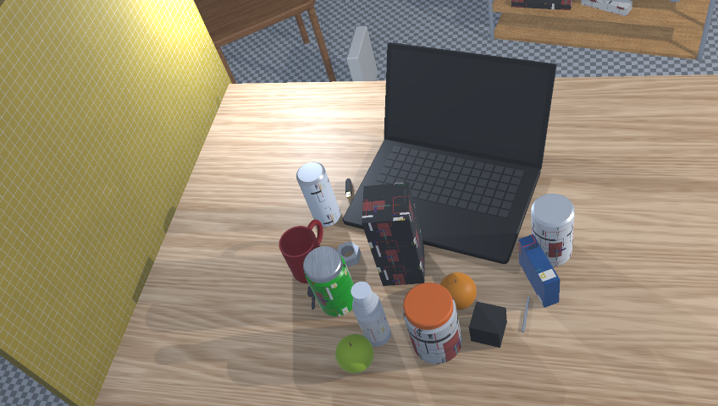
The can located at (x=554, y=227) vs the mug located at (x=299, y=245), which is nearer the lens?
A: the mug
B: the can
Answer:
B
distance the can located at (x=554, y=227) and the mug located at (x=299, y=245)
A: 0.87 meters
B: 0.45 meters
C: 0.23 meters
D: 1.69 meters
Answer:
B
please estimate depth for the laptop located at (x=462, y=145)
A: 2.68 meters
B: 5.43 meters
C: 0.66 meters
D: 1.33 meters
Answer:
D
Checking: how far is the surface at (x=474, y=194) from my camera right now?
A: 0.59 meters
B: 5.90 meters
C: 2.74 meters
D: 1.27 meters
Answer:
D
how far away is the surface at (x=292, y=373) from the camera in this shot
A: 1.14 meters
B: 0.77 meters
Answer:
A
